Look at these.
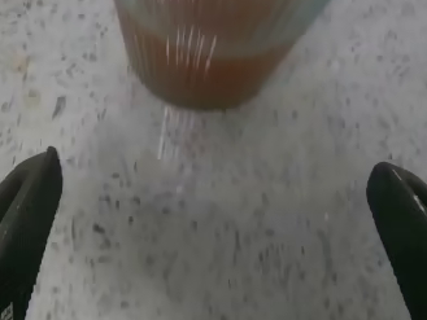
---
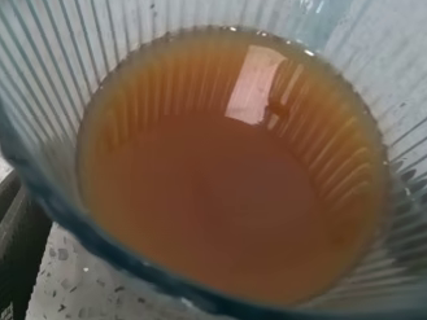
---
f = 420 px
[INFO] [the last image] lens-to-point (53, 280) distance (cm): 13.6
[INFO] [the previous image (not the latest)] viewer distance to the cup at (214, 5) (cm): 11.6
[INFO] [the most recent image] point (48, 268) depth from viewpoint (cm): 13.7
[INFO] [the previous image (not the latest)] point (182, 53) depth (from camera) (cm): 14.4
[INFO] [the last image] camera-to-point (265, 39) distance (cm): 14.5
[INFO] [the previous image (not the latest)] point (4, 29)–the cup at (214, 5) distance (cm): 12.5
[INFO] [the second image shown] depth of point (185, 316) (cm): 13.7
